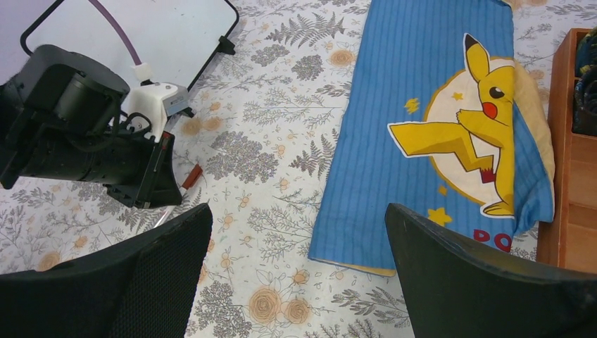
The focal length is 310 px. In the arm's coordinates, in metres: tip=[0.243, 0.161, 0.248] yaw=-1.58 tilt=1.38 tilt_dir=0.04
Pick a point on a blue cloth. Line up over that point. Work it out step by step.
Blue cloth: pixel (422, 84)
Where the gripper would land: (349, 285)
Gap right in the picture ≈ 0.130 m
Gap up in the picture ≈ 0.280 m
Picture right, in the arm's axes = (cos(yaw), sin(yaw)) = (cos(-1.58), sin(-1.58)) = (-0.009, -1.000)
Picture up, in the arm's axes = (-sin(yaw), cos(yaw)) = (1.000, -0.009)
Move = gap right × picture right + gap up × picture up = 0.130 × (-0.009, -1.000) + 0.280 × (1.000, -0.009) = (0.279, -0.133) m
Goal = tip + move = (0.243, 0.161) + (0.279, -0.133) = (0.522, 0.028) m
Length of the move = √(0.279² + (-0.133)²) = 0.309 m
Lined up before moving (within 0.02 m)? 0.309 ≥ 0.02, so no
